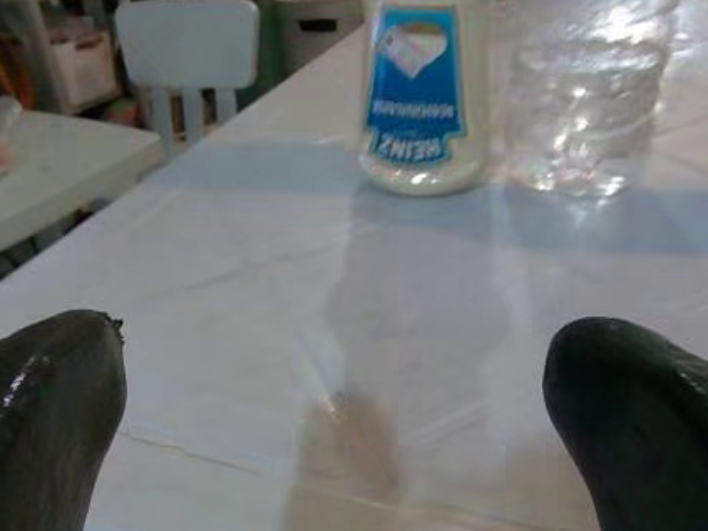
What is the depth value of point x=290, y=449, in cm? 18.0 cm
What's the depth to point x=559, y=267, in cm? 26.1 cm
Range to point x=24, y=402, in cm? 6.7 cm
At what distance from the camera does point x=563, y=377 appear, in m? 0.100 m
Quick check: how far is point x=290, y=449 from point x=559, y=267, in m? 0.133 m
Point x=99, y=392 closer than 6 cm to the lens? no
